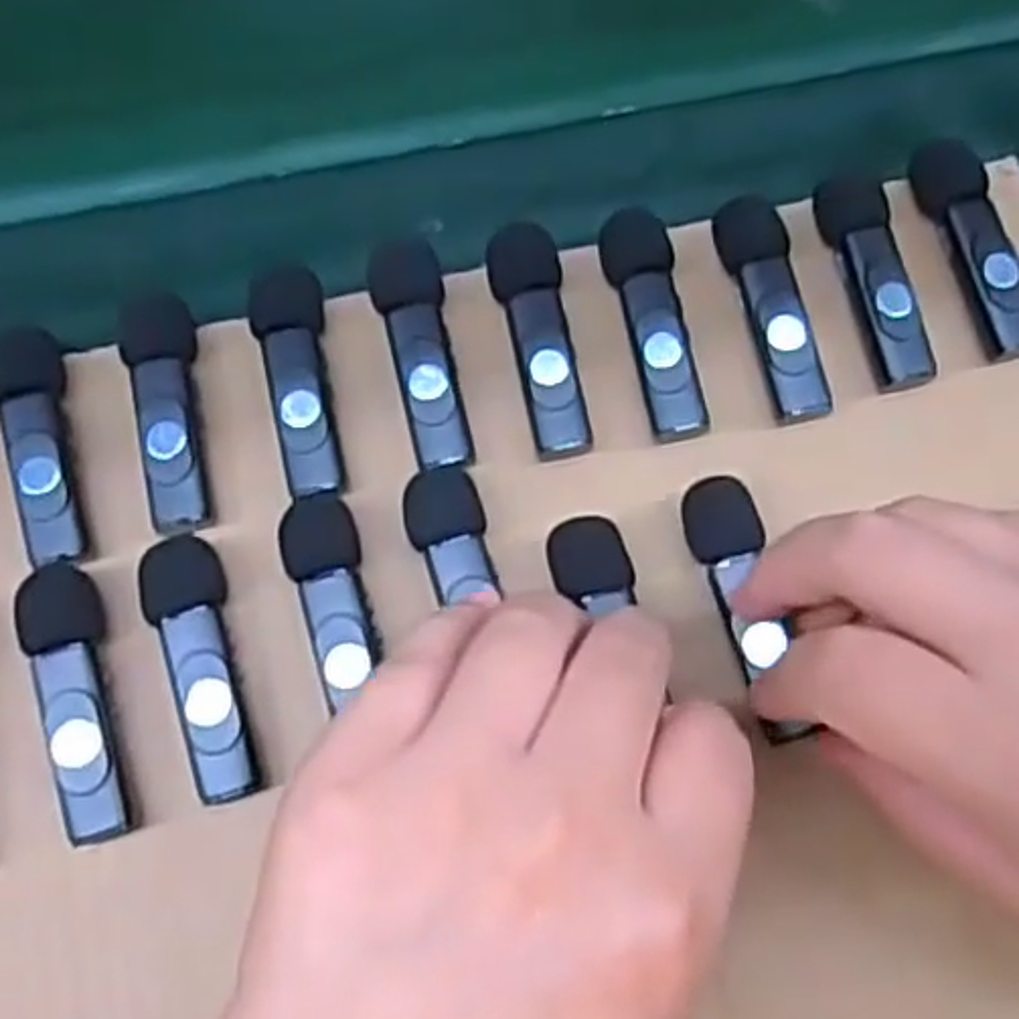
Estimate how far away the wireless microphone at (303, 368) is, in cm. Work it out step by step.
Opposite edges: (280, 266), (310, 497)
True size parallel to the image plane ≈ 6.2 cm
Apparent size = √((310 - 280)² + (497 - 266)²) = 233 px
Focal length ≈ 1190 px
Depth = focal length · true size / apparent size = 1190 · 6.2 / 233 = 31.7 cm
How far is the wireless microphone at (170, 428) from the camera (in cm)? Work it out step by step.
Opposite edges: (150, 293), (190, 530)
True size parallel to the image plane ≈ 6.3 cm
Apparent size = √((190 - 150)² + (530 - 293)²) = 240 px
Depth = focal length · true size / apparent size = 1190 · 6.3 / 240 = 31.2 cm
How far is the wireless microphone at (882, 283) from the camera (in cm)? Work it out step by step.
Opposite edges: (840, 178), (904, 389)
True size parallel to the image plane ≈ 6.1 cm
Apparent size = √((904 - 840)² + (389 - 178)²) = 220 px
Depth = focal length · true size / apparent size = 1190 · 6.1 / 220 = 33.0 cm
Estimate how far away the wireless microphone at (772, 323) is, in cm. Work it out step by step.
Opposite edges: (738, 198), (811, 420)
True size parallel to the image plane ≈ 6.4 cm
Apparent size = √((811 - 738)² + (420 - 198)²) = 234 px
Depth = focal length · true size / apparent size = 1190 · 6.4 / 234 = 32.5 cm
